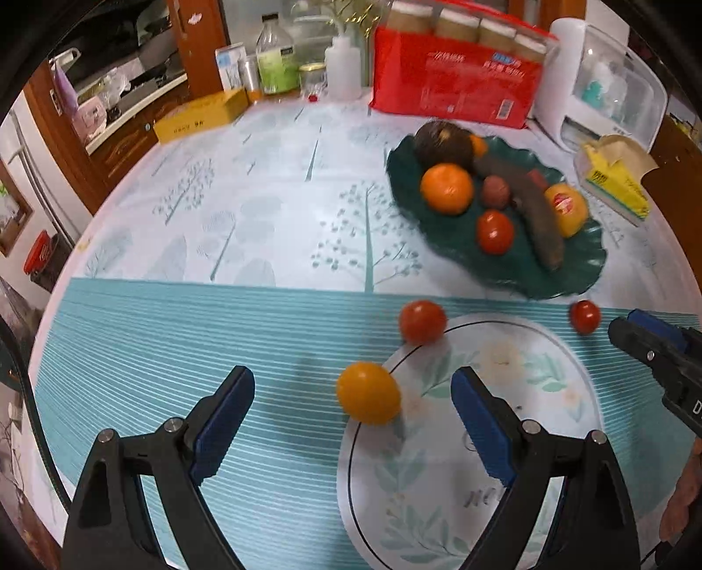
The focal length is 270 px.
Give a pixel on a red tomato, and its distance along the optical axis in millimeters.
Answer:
(422, 321), 151 millimeters

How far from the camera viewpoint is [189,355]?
167 millimetres

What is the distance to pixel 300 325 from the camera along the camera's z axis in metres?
0.177

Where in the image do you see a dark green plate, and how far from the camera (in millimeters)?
(570, 272), 174 millimeters

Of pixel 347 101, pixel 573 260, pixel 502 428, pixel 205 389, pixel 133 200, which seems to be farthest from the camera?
pixel 347 101

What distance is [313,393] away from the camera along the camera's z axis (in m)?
0.154

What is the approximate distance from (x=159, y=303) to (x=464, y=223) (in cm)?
27.2

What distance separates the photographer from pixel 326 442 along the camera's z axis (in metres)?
0.139

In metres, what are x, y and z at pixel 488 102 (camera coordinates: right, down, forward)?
(0.219, -0.308, 0.302)

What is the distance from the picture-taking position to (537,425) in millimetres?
66

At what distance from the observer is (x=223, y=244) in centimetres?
21.8

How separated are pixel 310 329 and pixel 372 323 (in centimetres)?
4.1

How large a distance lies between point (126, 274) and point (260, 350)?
0.190 meters

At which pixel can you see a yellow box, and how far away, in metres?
(197, 116), 0.351 metres

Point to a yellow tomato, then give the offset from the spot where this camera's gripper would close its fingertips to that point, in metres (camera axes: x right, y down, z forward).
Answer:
(368, 398), offset (0.010, 0.015, -0.005)

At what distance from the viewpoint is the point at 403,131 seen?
314 mm

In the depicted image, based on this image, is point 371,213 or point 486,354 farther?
point 371,213

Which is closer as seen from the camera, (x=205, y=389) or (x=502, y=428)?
(x=502, y=428)

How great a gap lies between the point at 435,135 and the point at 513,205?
0.320 feet

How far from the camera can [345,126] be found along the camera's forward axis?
32.5 centimetres

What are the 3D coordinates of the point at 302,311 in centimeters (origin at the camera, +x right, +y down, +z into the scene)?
(-3.2, 1.0, 18.3)
